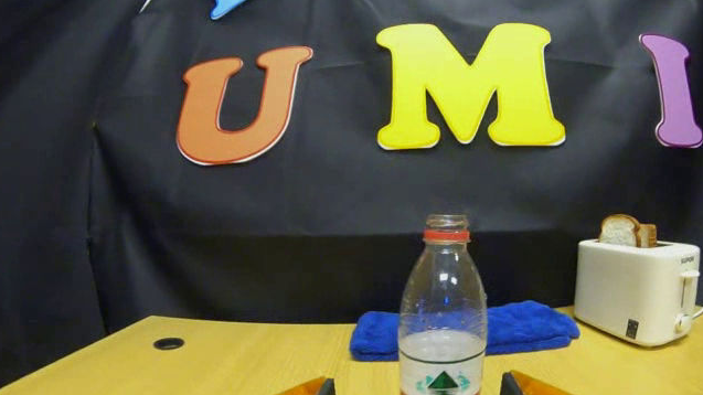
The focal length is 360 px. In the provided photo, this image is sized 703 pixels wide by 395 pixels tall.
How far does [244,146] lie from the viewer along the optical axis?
61.8 centimetres

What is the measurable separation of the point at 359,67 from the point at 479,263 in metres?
0.453

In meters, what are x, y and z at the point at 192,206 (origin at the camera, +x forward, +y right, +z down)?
(0.611, -0.301, 0.012)

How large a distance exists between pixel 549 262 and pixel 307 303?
426 millimetres

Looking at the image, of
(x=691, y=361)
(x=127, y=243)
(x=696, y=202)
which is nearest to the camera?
(x=691, y=361)

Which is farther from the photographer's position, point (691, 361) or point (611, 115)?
point (611, 115)

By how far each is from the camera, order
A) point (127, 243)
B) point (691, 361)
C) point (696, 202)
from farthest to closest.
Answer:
point (127, 243) → point (696, 202) → point (691, 361)

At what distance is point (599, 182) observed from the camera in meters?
0.494

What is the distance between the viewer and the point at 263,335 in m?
0.496

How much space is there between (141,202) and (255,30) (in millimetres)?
470

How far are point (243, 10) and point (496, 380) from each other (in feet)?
3.077

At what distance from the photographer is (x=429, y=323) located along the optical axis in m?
0.188

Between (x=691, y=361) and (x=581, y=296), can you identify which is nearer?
(x=691, y=361)

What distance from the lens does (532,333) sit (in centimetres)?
39.3

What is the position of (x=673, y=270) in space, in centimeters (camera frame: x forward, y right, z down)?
(28.8, 39.6, 9.5)

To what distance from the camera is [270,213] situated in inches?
23.16

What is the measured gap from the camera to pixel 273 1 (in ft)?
2.256

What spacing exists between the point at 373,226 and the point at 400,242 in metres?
0.051

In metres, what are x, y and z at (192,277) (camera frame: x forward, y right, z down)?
(0.613, -0.314, 0.162)

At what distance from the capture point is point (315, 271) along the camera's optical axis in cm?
57.3

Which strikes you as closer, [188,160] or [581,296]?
[581,296]

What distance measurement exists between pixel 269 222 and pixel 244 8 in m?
0.587

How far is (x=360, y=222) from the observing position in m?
0.561
